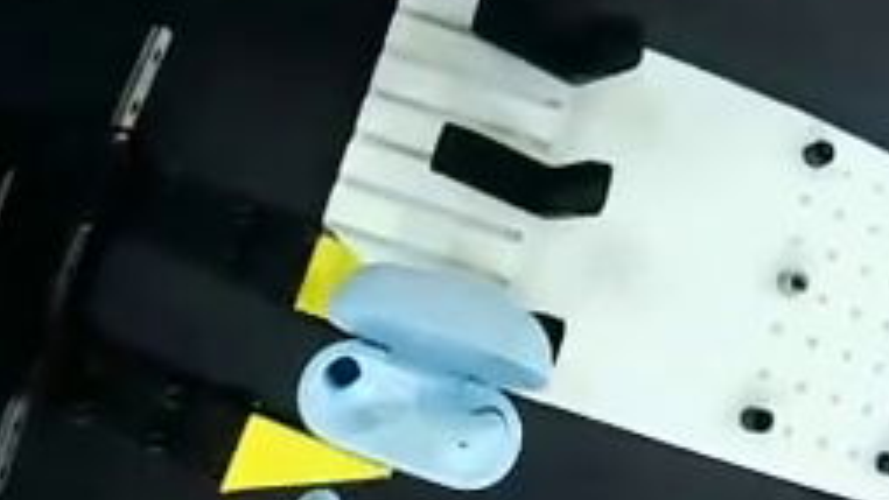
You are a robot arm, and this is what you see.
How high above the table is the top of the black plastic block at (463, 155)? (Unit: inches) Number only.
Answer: 1.8
